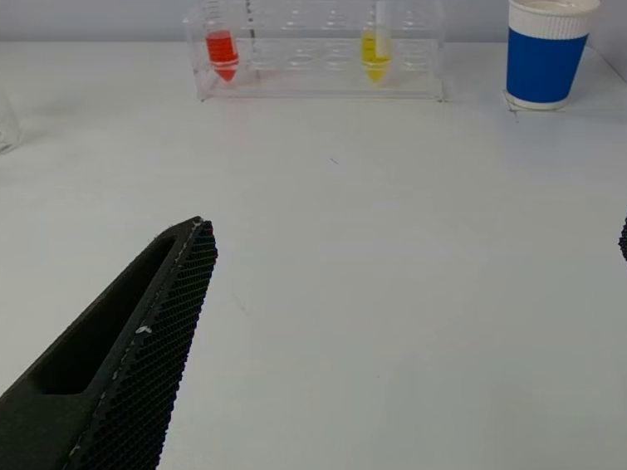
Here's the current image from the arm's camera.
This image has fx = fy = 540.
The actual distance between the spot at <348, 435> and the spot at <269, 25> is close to 57.0 cm.
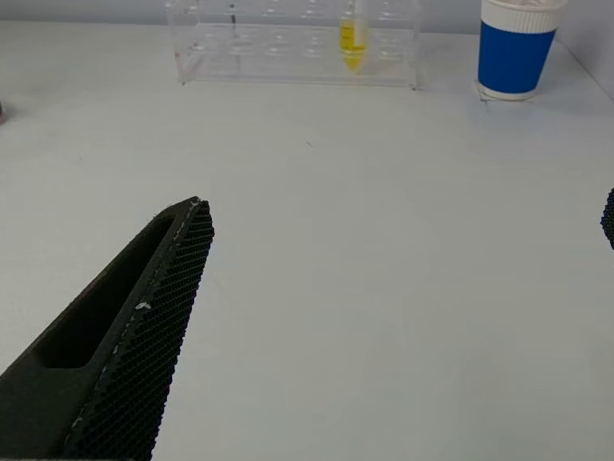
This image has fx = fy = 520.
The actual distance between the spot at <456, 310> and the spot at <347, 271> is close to 6.9 cm.
